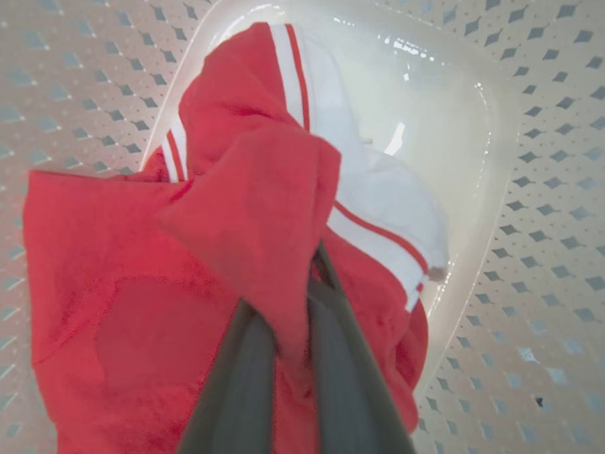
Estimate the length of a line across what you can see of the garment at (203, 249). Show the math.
True size ≈ 19.5 cm
Edges: (28, 260), (443, 235)
Size in pixels = √((443 - 28)² + (260 - 235)²) = 416 px
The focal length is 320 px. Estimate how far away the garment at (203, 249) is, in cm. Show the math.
Distance = focal length × true size / size in pixels = 320 × 19.5 / 416 = 15.0 cm
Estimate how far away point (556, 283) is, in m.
0.116
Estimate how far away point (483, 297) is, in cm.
14.8
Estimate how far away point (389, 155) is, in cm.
17.0
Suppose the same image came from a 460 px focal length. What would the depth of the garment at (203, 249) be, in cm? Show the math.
Distance = focal length × true size / size in pixels = 460 × 19.5 / 416 = 21.6 cm
